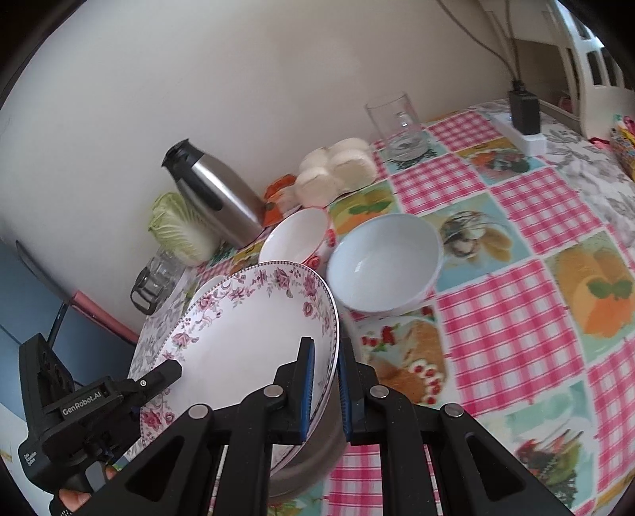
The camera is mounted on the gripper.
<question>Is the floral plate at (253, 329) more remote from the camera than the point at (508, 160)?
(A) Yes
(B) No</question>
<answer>B</answer>
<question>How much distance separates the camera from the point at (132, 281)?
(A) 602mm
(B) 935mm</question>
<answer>B</answer>
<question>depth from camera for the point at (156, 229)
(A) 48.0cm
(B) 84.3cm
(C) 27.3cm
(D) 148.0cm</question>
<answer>A</answer>
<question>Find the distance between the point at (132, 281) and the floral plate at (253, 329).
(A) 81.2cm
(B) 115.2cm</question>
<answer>B</answer>
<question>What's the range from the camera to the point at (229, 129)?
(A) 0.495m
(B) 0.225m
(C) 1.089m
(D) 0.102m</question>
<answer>A</answer>
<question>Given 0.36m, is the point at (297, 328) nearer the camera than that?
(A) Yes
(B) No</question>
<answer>A</answer>
